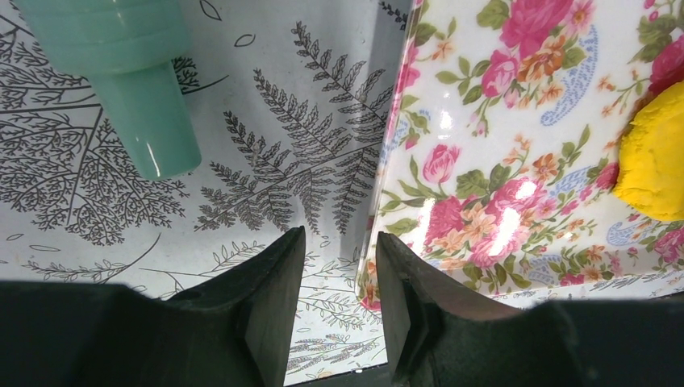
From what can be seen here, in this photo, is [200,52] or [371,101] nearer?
[200,52]

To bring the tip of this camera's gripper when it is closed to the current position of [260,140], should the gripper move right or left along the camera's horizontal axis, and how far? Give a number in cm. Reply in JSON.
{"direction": "left", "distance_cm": 2.9}

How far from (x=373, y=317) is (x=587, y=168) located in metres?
0.143

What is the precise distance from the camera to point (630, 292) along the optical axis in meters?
0.281

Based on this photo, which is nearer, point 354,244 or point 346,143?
point 346,143

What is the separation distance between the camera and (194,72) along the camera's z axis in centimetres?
11.0

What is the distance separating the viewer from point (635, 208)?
0.618 ft

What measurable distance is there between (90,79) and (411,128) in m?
0.103

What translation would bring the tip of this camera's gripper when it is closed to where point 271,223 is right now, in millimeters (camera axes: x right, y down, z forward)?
(-29, -7, 3)

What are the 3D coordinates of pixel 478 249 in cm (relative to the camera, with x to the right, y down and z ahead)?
(7.5, 2.9, 19.3)

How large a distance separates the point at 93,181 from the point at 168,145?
0.047 m

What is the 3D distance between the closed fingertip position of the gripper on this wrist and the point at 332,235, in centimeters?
1.6

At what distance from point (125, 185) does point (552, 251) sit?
23.0cm

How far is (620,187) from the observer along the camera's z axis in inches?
7.05

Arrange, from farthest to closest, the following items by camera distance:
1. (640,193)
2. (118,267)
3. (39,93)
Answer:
(640,193) > (118,267) > (39,93)

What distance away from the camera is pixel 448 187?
0.525 ft

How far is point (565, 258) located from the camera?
0.719 ft

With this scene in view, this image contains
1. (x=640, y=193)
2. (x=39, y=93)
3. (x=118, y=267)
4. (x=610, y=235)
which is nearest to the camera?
(x=39, y=93)

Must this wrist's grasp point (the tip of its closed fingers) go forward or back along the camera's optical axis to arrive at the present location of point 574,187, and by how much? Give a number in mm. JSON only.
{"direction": "forward", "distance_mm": 31}

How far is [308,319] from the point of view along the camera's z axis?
7.83 inches

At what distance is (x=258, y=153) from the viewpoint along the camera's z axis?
131mm

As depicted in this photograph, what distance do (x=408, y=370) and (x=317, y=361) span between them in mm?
171

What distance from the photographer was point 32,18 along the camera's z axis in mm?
72

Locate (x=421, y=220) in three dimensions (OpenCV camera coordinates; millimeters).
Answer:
(38, 11, 168)

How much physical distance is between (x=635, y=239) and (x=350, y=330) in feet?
0.647

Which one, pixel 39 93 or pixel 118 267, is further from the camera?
pixel 118 267

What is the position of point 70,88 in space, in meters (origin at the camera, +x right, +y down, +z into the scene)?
(-0.083, -0.033, 0.104)
